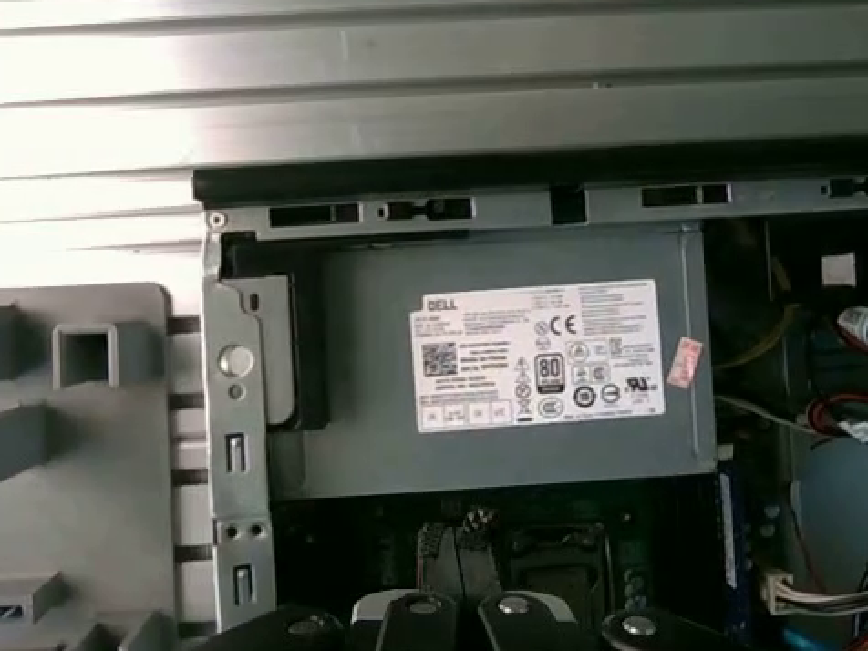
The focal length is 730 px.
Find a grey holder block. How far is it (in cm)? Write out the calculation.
Location: (117, 354)
Endpoints: (53, 356), (163, 356)
Span in the image = 163 − 53 = 110 px
True span ≈ 5.4 cm
Depth = focal length × true span / span in the image = 730 × 5.4 / 110 = 35.8 cm
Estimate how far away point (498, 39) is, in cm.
38.6
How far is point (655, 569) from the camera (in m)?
0.364
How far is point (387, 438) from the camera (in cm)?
22.3
